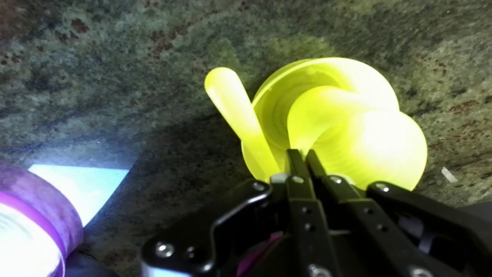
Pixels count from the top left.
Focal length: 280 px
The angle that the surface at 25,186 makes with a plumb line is 88°.
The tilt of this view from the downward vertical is 30°.
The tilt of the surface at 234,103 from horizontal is 2°.
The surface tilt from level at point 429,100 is 0°.
